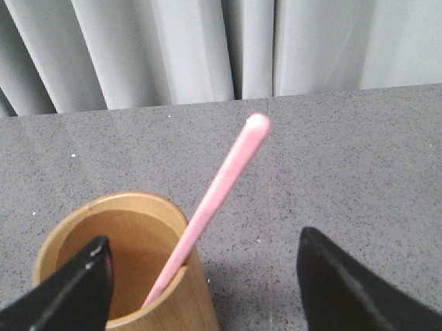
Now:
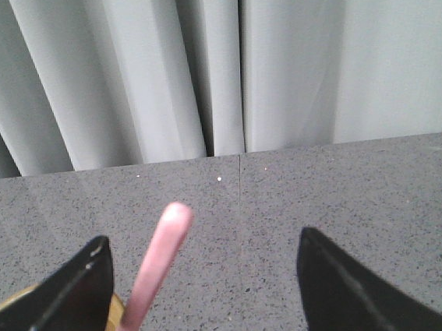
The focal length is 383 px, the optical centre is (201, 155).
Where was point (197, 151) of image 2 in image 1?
[226, 94]
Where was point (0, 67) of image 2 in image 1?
[38, 4]
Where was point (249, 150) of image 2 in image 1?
[277, 94]
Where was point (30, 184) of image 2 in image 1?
[67, 121]
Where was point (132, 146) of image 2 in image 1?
[162, 87]
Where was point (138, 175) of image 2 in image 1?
[169, 115]
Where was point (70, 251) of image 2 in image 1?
[111, 181]
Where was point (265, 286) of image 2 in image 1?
[291, 216]
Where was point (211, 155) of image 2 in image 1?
[239, 98]
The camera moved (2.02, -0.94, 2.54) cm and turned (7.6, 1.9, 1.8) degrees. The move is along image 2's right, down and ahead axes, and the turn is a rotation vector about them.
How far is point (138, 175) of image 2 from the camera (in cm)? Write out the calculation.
In image 1: (169, 115)
Lens distortion: small
Corrected for the turn = (169, 115) rotated by (-7.6, -1.9, -1.8) degrees = (156, 167)
Disparity in x = 156 − 138 = 18 px
Pixels from centre = 156 − 201 = -45 px
Depth = (focal length × move right − pixels from centre × move ahead) / disparity = (383 × 2.02 − (-45) × 2.54) / 18 = (773.66 − (-114.3)) / 18 = 887.96 / 18 = 49.3 cm
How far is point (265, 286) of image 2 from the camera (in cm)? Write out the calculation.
In image 1: (291, 216)
Lens distortion: small
Corrected for the turn = (291, 216) rotated by (-7.6, -1.9, -1.8) degrees = (283, 266)
Disparity in y = 266 − 286 = -20 px
Pixels from centre = 266 − 155 = 111 px
Depth = (focal length × move down − pixels from centre × move ahead) / disparity = (383 × (-0.94) − 111 × 2.54) / (-20) = (-360.02 − 281.94) / (-20) = -641.96 / (-20) = 32.1 cm
